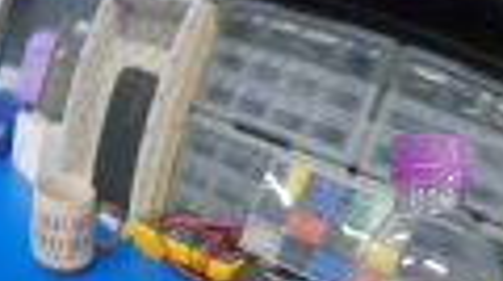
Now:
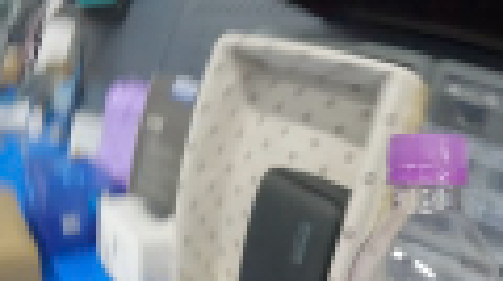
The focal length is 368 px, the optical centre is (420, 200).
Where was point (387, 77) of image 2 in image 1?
[190, 3]
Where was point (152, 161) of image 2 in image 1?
[55, 82]
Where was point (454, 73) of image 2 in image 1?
[242, 4]
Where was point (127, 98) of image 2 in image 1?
[42, 39]
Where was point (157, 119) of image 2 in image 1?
[61, 51]
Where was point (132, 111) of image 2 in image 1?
[45, 48]
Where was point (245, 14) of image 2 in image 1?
out of view
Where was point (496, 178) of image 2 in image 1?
[257, 68]
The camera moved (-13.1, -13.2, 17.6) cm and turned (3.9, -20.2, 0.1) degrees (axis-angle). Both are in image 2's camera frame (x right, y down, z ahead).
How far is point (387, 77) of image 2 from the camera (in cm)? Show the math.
Same point in image 1: (190, 3)
Lens distortion: too large to triangulate
Depth ≈ 29.5 cm
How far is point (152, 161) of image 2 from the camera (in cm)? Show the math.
Same point in image 1: (55, 82)
Lens distortion: too large to triangulate
Depth ≈ 42.8 cm
